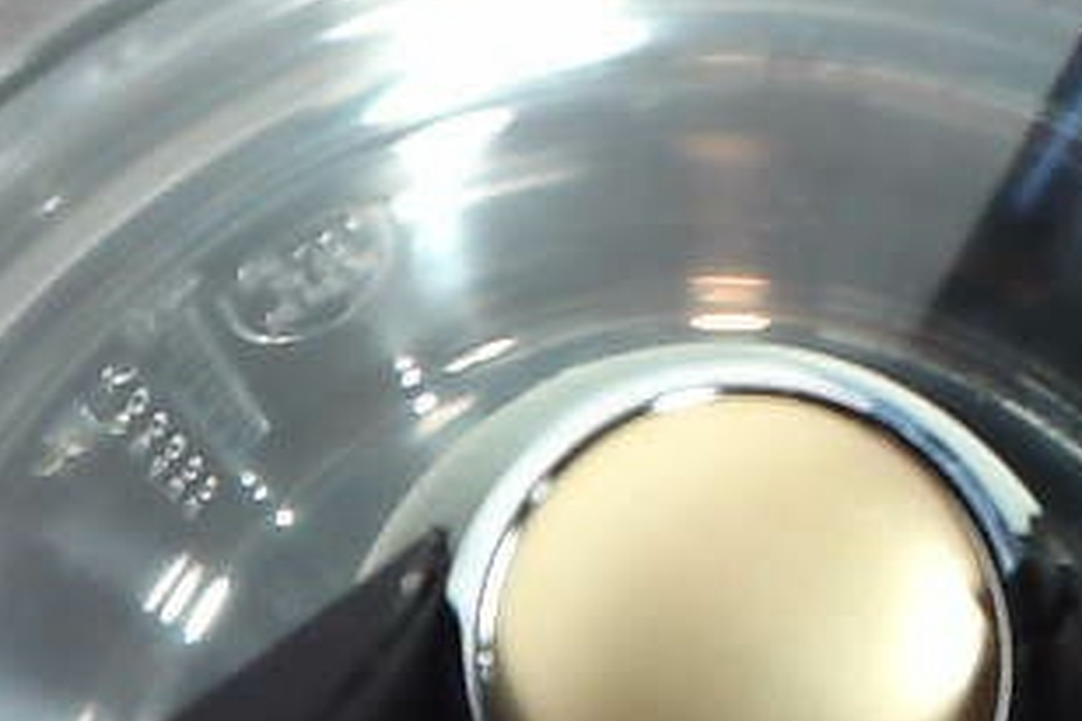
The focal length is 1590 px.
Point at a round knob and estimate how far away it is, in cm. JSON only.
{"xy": [751, 635], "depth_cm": 10.6}
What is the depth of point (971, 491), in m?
0.113
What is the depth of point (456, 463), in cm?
13.8
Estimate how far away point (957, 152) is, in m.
0.237
